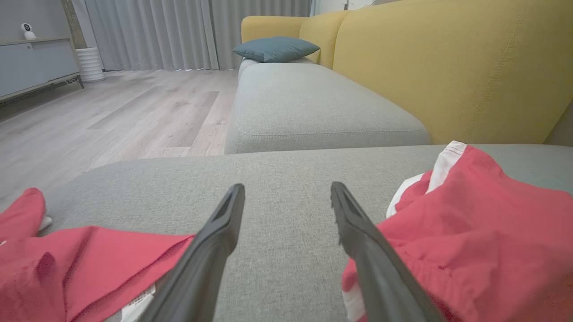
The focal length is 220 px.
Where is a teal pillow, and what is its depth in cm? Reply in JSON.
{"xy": [277, 49], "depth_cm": 146.3}
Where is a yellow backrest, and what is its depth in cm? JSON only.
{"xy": [466, 59], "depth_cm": 52.2}
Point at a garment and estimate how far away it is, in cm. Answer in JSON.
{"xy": [454, 249], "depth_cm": 11.6}
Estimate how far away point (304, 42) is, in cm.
159.3
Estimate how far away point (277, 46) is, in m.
1.496
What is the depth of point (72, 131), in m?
1.297
